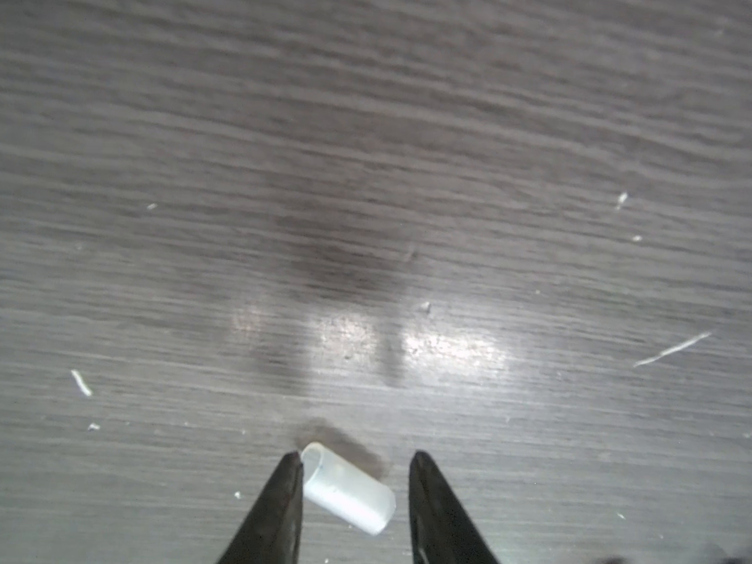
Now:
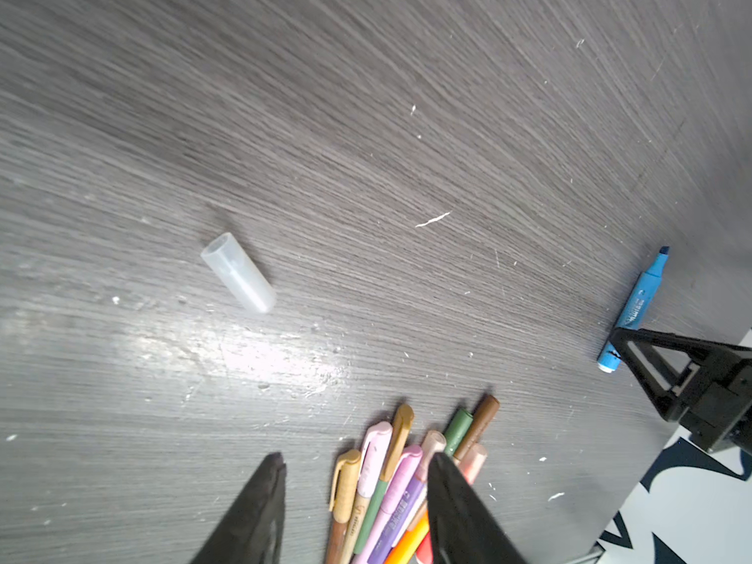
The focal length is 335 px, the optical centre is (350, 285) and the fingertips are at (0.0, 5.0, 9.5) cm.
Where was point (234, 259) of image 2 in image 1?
[332, 472]
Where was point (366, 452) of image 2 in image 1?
out of view
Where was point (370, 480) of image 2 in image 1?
out of view
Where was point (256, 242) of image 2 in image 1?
[371, 428]
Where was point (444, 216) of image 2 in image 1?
[697, 341]
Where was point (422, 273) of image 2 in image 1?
[649, 422]
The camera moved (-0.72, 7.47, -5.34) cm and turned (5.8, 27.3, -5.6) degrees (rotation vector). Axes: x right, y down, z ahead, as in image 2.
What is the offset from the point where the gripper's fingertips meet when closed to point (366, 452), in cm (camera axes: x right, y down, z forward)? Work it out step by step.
Same point in image 1: out of view, so can't triangulate
Depth by eye ≈ 23.4 cm
Right of the camera ≈ 1.1 cm
Down from the camera ≈ 11.0 cm
From the fingertips = (right, down, depth) - fingertips = (1.1, 11.0, 23.4) - (0.0, 5.0, 9.5) = (1.1, 6.0, 13.9) cm
If I closed now, would that point be between the fingertips? no
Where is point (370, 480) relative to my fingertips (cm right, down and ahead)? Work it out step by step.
Same point in image 1: out of view, so can't triangulate
Depth by eye ≈ 23.7 cm
Right of the camera ≈ 1.4 cm
Down from the camera ≈ 12.9 cm
From the fingertips = (right, down, depth) - fingertips = (1.4, 12.9, 23.7) - (0.0, 5.0, 9.5) = (1.4, 7.9, 14.2) cm
If I closed now, would that point be between the fingertips? no
